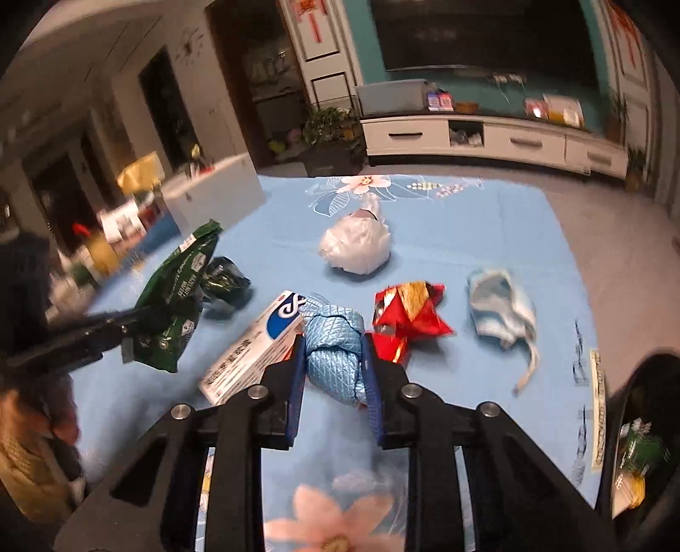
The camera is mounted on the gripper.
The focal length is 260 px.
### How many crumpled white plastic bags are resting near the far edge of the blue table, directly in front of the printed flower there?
There is one crumpled white plastic bag.

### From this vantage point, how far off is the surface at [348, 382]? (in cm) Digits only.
10.8

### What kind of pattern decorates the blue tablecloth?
A floral pattern

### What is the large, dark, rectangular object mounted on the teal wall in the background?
A television

